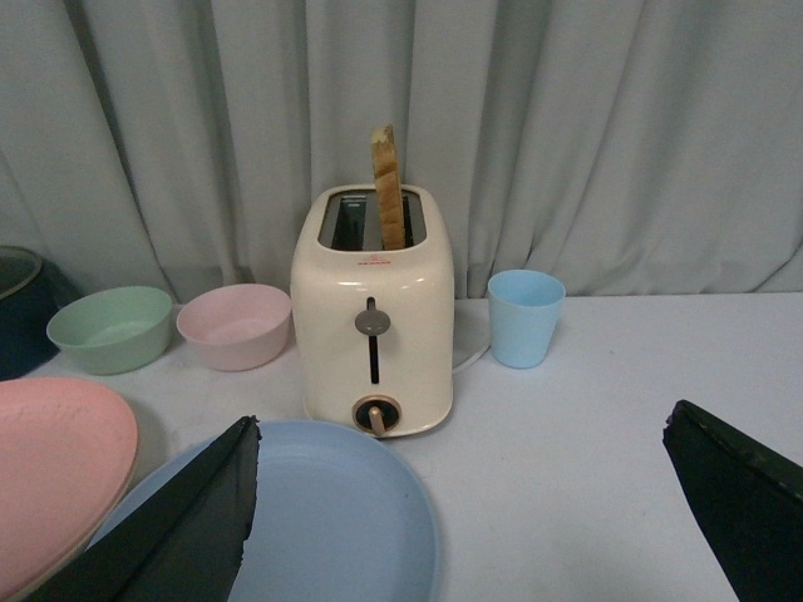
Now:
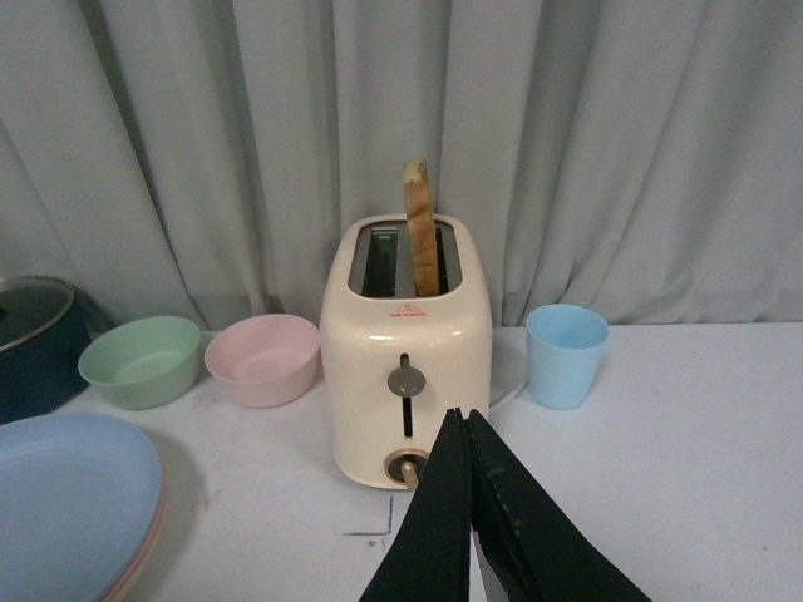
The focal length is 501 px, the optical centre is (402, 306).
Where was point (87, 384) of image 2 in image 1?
[55, 350]
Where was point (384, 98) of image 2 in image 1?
[352, 69]
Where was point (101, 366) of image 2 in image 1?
[70, 331]
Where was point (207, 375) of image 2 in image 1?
[178, 343]
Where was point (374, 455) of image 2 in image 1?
[342, 402]
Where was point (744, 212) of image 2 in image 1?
[688, 186]
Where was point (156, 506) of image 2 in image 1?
[128, 454]
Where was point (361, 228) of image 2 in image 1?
[331, 196]
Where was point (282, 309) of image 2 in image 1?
[253, 279]
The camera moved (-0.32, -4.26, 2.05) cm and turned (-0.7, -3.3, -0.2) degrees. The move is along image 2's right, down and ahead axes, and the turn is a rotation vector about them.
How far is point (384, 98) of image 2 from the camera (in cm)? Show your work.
Same point in image 1: (352, 69)
Lens distortion: small
Without the rotation = (352, 69) rotated by (0.7, 3.3, 0.2) degrees = (382, 62)
Parallax in y = 62 - 98 = -36 px
Pixels from centre = 62 - 306 = -244 px
Depth = (focal length * move down - pixels from centre * move ahead) / parallax = (501 * (-4.26) - (-244) * 2.05) / (-36) = (-2134.26 - (-500.2)) / (-36) = -1634.06 / (-36) = 45.4 cm
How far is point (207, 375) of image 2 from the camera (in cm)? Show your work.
Same point in image 1: (178, 343)
Lens distortion: small
Without the rotation = (178, 343) rotated by (0.7, 3.3, 0.2) degrees = (212, 335)
Parallax in y = 335 - 375 = -40 px
Pixels from centre = 335 - 306 = 29 px
Depth = (focal length * move down - pixels from centre * move ahead) / parallax = (501 * (-4.26) - 29 * 2.05) / (-40) = (-2134.26 - 59.45) / (-40) = -2193.71 / (-40) = 54.8 cm
